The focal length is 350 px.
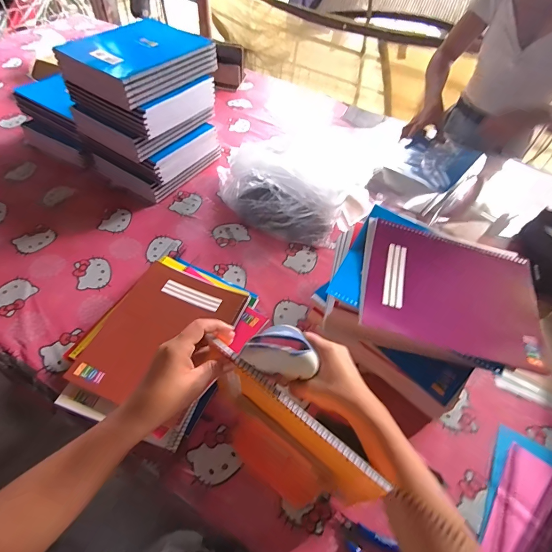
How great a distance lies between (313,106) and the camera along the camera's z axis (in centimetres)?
121.0

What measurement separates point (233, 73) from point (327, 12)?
0.81 meters

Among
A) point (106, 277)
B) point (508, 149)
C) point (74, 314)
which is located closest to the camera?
point (74, 314)

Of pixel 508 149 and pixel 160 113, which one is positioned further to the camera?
pixel 508 149

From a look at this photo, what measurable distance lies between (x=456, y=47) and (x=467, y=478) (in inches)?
47.70

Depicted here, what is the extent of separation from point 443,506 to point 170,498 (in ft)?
1.17

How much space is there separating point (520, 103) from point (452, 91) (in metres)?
0.33

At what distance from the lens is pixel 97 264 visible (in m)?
0.72

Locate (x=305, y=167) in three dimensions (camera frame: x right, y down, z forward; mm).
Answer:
(79, -287, 916)

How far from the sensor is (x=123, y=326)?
0.59 meters

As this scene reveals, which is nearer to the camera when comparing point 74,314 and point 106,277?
point 74,314

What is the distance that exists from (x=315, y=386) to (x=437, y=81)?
112.1 centimetres

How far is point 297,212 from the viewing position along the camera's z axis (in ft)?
2.59

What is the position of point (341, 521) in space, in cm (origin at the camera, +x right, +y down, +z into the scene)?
(9.1, 33.9, 47.9)

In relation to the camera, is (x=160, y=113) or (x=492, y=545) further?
(x=160, y=113)

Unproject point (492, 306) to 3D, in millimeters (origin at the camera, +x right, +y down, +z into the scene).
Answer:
(311, 44, 496)

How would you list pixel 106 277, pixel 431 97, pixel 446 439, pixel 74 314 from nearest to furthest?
1. pixel 446 439
2. pixel 74 314
3. pixel 106 277
4. pixel 431 97

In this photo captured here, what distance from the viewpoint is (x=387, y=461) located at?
1.197 ft

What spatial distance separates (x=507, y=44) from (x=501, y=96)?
0.14m

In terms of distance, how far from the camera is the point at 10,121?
1014mm

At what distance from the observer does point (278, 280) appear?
29.07 inches

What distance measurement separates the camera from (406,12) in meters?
1.52

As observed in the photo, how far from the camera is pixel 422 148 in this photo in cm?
108.7
